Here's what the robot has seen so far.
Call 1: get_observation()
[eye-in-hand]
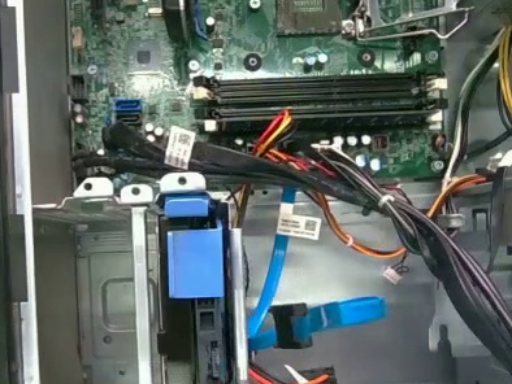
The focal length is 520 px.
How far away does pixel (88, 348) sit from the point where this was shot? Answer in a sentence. It's about 12.9 inches away.
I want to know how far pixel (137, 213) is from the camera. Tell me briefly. Close to 7.7 inches.
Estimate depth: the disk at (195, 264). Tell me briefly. Depth: 7.6 inches.
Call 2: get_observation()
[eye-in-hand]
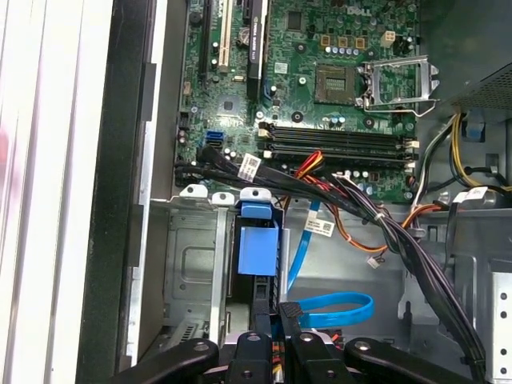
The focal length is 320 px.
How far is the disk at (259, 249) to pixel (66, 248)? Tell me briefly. roughly 9.7 inches
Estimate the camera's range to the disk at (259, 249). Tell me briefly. About 6.9 inches from the camera.
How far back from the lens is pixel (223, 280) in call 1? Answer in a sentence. It's roughly 7.8 inches from the lens.
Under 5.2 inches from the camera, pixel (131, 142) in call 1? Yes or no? No.
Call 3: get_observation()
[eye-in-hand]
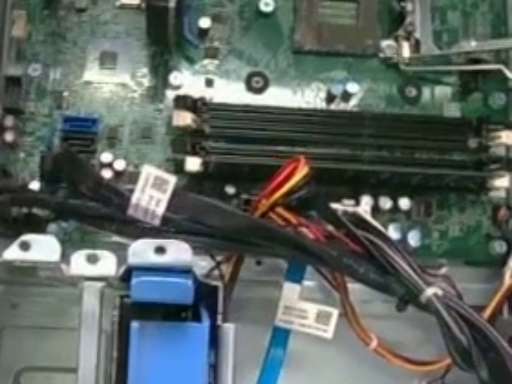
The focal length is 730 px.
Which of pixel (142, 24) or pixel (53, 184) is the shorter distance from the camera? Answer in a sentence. It looks like pixel (53, 184) is nearer.
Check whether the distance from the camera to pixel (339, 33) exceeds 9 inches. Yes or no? Yes.
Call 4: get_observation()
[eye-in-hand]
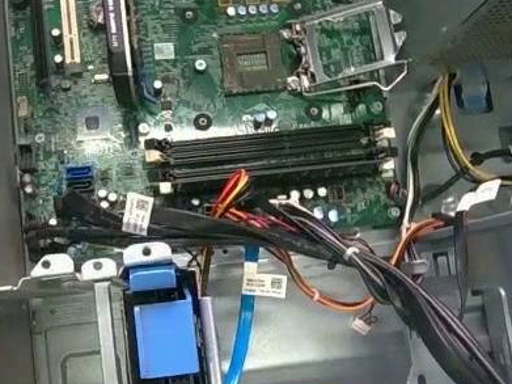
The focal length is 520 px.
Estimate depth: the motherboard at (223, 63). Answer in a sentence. The depth is 13.9 inches.
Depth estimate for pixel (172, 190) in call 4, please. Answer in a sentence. It's about 12.2 inches away.
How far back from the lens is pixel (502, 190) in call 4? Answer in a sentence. Pixel (502, 190) in call 4 sits about 10.6 inches away.
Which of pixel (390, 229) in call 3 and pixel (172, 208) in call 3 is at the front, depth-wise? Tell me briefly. pixel (172, 208) in call 3
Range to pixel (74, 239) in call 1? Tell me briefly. Depth: 13.2 inches.
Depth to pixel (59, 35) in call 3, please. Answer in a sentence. That's 13.4 inches.
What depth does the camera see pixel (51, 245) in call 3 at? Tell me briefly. Around 7.4 inches.
